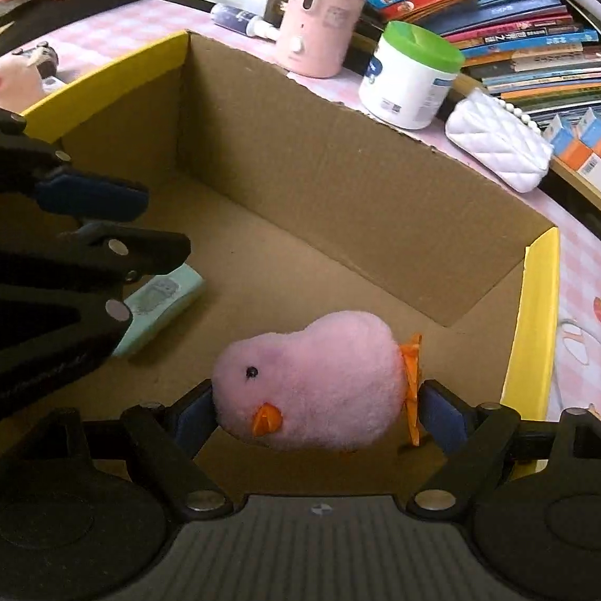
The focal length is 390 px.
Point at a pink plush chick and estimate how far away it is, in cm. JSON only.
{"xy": [312, 380], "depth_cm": 11.5}
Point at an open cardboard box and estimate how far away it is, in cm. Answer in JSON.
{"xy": [333, 165], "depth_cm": 21.3}
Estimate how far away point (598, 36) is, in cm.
32.5
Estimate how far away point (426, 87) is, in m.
0.35
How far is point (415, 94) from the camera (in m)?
0.36
